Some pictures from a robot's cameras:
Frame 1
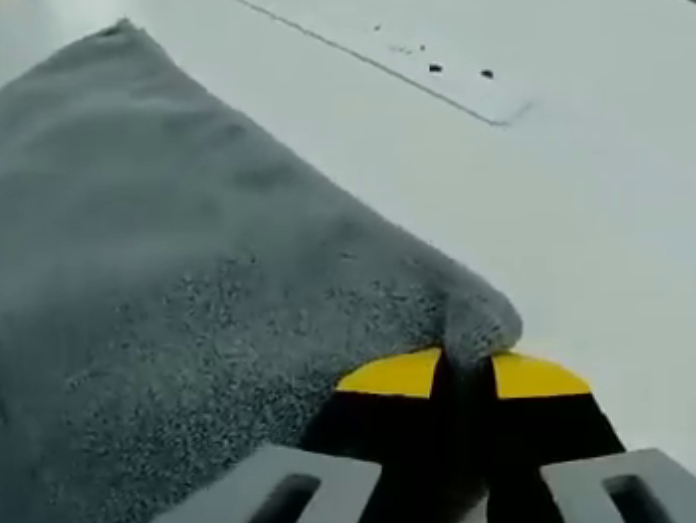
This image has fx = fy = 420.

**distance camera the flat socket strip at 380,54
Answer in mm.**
243 mm

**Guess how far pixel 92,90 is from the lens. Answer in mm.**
209 mm

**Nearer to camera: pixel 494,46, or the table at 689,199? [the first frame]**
The table at 689,199

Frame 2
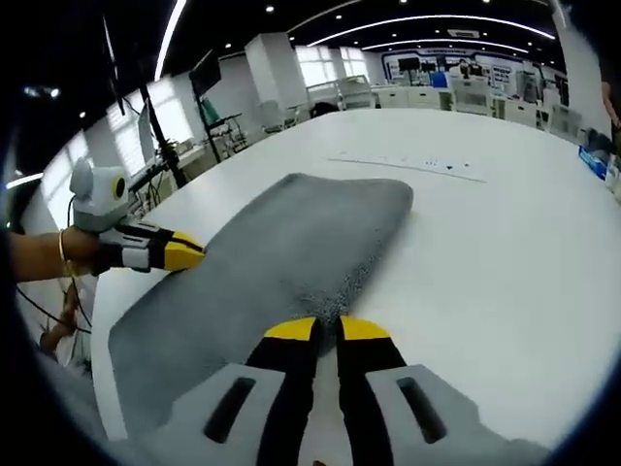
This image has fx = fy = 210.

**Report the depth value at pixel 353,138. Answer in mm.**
460 mm

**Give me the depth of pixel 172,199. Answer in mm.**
494 mm

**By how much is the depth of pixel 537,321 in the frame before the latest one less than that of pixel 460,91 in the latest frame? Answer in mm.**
1434 mm

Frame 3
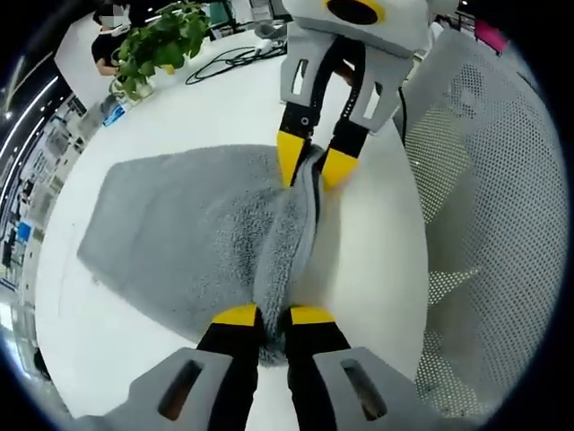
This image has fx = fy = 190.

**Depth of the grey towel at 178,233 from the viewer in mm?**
151 mm

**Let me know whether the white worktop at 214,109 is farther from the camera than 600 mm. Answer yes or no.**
No

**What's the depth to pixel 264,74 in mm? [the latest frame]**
308 mm

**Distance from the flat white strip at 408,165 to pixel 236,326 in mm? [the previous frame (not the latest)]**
299 mm

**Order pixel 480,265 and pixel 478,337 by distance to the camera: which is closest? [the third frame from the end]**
Pixel 478,337

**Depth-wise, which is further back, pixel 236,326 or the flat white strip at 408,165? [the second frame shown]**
The flat white strip at 408,165

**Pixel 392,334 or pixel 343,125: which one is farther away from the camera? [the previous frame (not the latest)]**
Pixel 343,125

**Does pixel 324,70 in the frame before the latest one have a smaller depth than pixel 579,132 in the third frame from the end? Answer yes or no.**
No

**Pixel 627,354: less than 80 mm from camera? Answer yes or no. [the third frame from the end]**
No

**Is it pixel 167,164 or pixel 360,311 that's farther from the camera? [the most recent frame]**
Pixel 167,164

